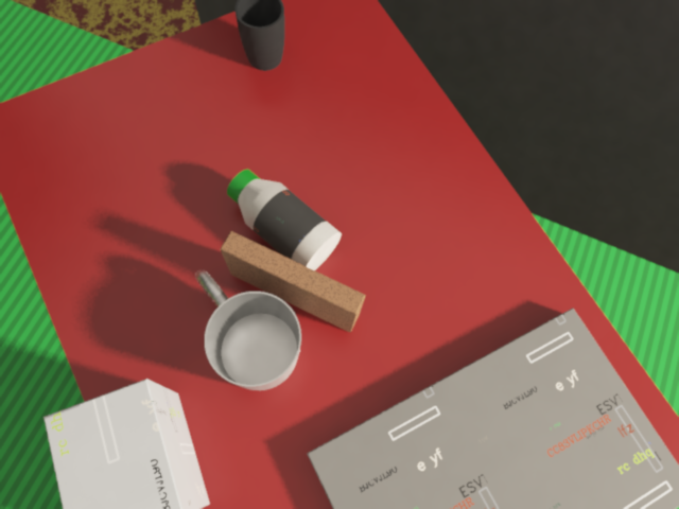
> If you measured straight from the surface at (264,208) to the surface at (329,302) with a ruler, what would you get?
Approximately 4.1 in
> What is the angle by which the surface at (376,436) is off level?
Approximately 0 degrees
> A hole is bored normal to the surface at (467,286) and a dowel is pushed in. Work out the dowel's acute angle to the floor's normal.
Approximately 0 degrees
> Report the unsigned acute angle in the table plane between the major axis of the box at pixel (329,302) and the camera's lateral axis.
Approximately 26 degrees
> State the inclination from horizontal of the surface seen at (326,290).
Approximately 0 degrees
